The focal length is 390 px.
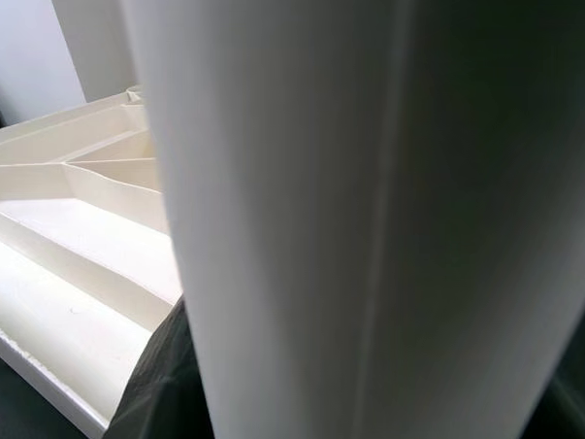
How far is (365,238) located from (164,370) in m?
0.040

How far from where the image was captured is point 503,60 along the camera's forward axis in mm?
40

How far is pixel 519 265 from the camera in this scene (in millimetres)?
51

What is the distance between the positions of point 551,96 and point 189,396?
2.51 inches

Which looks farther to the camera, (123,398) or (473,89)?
(123,398)

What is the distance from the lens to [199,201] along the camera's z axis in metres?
0.056

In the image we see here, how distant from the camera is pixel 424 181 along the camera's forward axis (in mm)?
45

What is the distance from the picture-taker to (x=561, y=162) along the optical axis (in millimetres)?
45

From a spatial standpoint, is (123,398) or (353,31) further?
(123,398)

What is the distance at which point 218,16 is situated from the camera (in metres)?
0.044

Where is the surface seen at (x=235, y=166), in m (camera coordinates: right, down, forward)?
(-0.007, -0.007, 0.051)

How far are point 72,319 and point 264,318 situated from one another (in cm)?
19.2

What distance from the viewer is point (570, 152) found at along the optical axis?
0.148ft

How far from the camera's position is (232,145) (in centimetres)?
5.0

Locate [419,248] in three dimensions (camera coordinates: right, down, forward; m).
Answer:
(0.015, 0.003, 0.048)

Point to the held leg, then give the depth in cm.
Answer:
(349, 220), 4.8 cm
